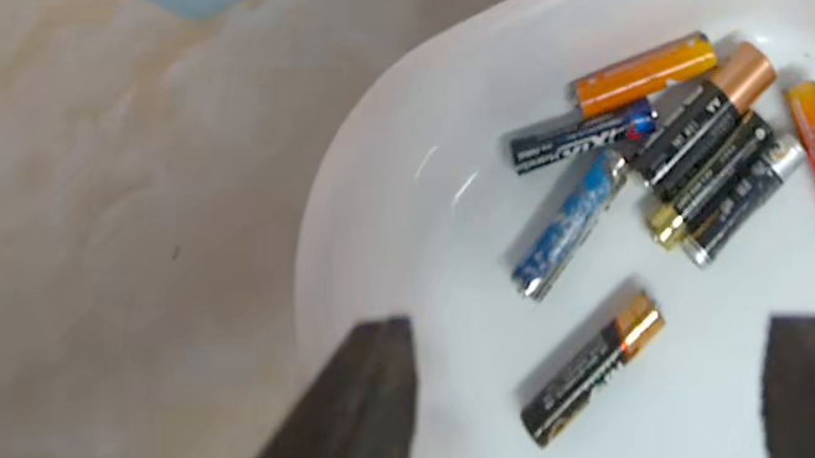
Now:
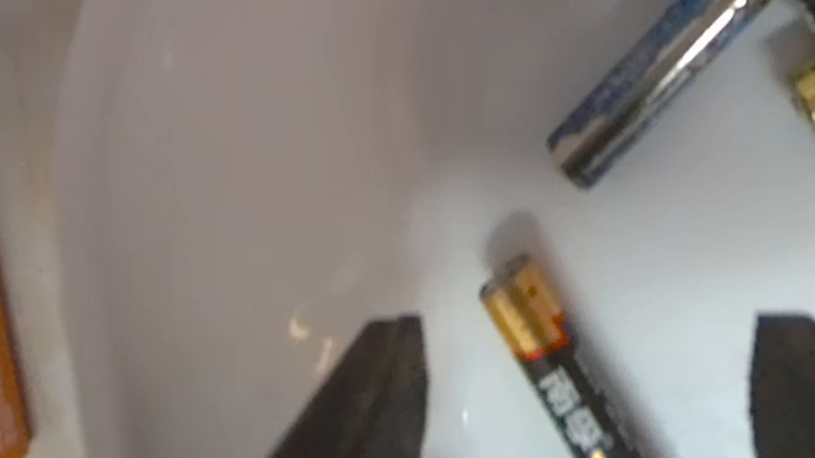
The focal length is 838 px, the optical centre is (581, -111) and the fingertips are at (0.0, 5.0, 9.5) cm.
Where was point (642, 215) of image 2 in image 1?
[580, 320]
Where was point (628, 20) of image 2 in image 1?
[552, 203]
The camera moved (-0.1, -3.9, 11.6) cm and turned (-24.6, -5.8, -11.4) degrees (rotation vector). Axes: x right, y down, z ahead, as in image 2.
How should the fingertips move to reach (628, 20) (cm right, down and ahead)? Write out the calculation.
In image 1: (552, 203)
Lens distortion: small, but non-square pixels can throw off triangulation
Depth by eye ≈ 14.3 cm
Right of the camera = (x - centre x) × depth / focal length = (628 - 581) × 14.3 / 838 = 0.8 cm
Down from the camera = (y - centre y) × depth / focal length = (20 - (-111)) × 14.3 / 838 = 2.2 cm
From the fingertips = (right, down, depth) - fingertips = (0.8, 2.2, 14.3) - (0.0, 5.0, 9.5) = (0.8, -2.8, 4.8) cm
Between the fingers? no
